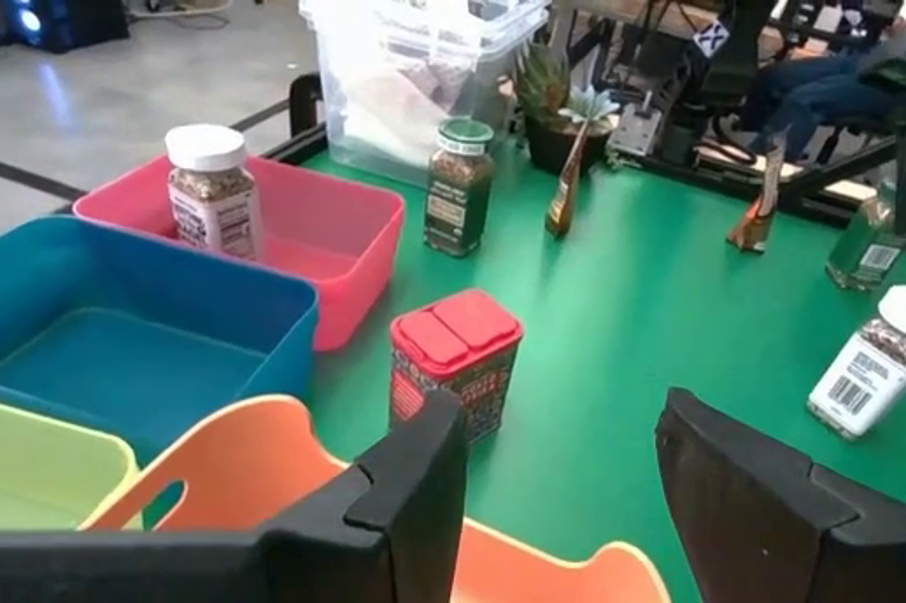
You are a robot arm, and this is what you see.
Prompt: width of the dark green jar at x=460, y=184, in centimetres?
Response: 5.3

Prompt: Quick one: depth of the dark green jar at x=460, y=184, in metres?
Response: 0.476

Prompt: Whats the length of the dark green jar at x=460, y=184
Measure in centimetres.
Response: 11.9

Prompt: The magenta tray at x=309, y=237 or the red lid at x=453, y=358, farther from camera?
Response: magenta tray

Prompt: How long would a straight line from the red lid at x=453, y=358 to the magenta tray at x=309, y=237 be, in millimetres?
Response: 267

